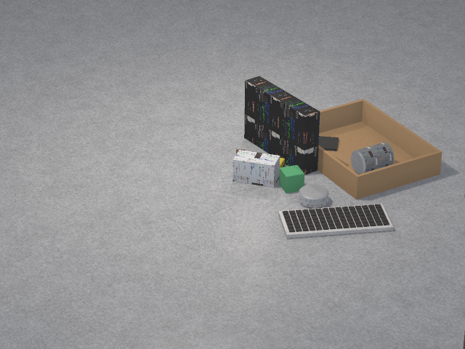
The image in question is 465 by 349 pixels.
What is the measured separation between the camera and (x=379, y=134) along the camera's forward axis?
4958 millimetres

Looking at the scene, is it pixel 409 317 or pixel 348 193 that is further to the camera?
pixel 348 193

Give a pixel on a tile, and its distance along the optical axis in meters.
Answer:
[328, 142], 4.889 meters

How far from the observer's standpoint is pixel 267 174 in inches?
183.20

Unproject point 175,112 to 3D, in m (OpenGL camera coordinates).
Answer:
(-0.180, 0.196, -5.082)

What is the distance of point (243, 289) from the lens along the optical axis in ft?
13.774

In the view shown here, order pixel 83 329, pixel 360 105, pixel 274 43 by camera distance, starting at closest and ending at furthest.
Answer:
pixel 83 329 → pixel 360 105 → pixel 274 43

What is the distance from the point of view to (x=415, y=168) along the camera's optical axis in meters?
4.681

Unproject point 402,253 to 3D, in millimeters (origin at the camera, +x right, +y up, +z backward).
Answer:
(460, -214, -4361)

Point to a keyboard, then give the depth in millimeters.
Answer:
[335,220], 4476 millimeters

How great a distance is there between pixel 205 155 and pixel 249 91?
0.232 meters

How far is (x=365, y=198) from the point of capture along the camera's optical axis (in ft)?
15.158

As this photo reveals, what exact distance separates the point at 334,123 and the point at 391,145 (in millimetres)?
201

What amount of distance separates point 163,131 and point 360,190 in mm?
706

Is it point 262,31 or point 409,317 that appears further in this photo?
point 262,31

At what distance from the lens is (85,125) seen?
196.79 inches

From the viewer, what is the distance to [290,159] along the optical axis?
476.2 centimetres

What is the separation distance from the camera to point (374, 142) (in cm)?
490.8

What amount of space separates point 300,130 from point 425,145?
0.385 meters
